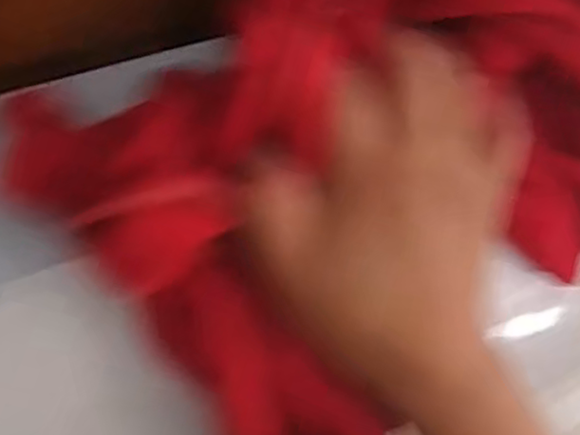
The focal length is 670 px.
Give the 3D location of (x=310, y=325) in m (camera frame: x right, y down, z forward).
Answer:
(0.007, 0.036, 0.223)

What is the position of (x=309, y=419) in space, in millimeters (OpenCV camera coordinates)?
(7, 69, 229)

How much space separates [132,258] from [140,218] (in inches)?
0.54

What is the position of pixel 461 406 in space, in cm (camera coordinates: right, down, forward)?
(6.1, 6.6, 23.3)

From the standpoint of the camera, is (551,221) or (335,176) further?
(551,221)

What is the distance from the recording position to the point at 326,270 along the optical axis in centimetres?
22.2

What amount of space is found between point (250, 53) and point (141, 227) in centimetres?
6.5

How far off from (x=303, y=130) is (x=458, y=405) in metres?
0.110

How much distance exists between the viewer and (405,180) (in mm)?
230

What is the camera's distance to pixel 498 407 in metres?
0.238

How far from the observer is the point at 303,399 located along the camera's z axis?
0.747 ft

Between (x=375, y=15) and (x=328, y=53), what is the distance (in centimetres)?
2.9

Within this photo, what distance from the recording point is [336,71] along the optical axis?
0.227 m

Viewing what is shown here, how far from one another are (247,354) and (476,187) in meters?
0.103

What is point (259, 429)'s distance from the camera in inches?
8.98

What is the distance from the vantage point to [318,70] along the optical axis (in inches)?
8.82

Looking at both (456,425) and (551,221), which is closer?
(456,425)

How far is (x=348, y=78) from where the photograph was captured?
0.229 m

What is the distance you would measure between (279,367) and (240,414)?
0.021 m

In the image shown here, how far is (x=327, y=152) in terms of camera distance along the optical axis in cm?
22.5
